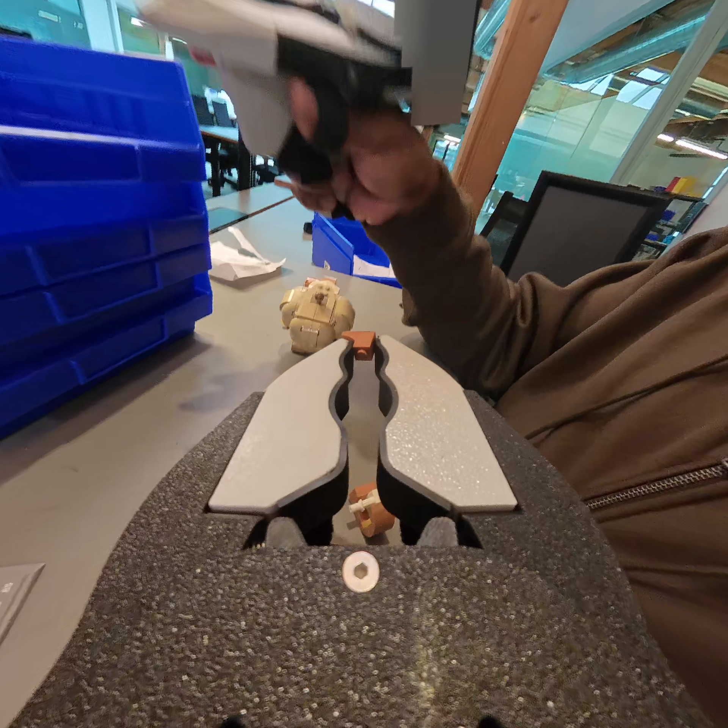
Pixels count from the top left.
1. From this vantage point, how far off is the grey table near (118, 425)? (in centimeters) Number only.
23.4
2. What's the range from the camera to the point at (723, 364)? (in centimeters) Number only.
21.3
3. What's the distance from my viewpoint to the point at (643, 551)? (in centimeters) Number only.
17.8
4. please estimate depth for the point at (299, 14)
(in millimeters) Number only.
159
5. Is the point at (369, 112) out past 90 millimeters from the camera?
Yes.
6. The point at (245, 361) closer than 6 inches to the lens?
No.
